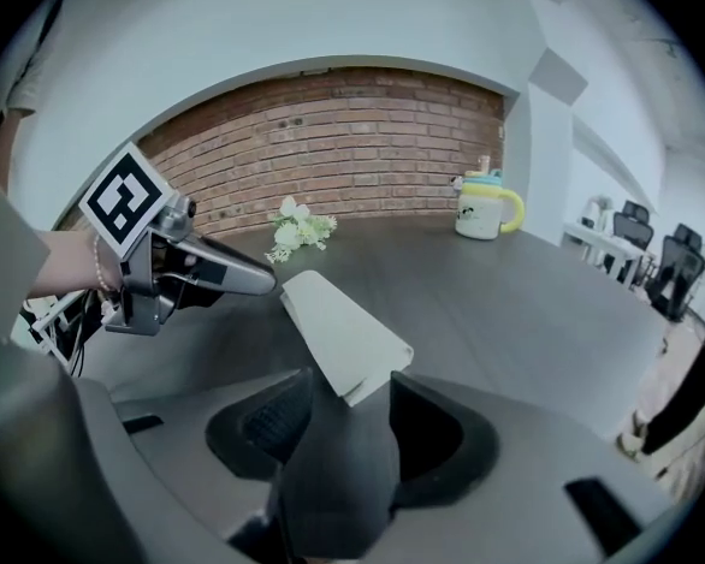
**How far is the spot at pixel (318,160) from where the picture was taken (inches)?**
28.3

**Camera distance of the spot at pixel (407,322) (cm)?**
18.5

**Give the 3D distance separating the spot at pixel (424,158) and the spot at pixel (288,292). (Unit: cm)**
89.9

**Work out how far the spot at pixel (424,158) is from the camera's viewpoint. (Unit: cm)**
73.3

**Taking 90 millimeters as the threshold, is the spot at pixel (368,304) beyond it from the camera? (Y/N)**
Y

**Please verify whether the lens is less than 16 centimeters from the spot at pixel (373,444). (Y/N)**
Y

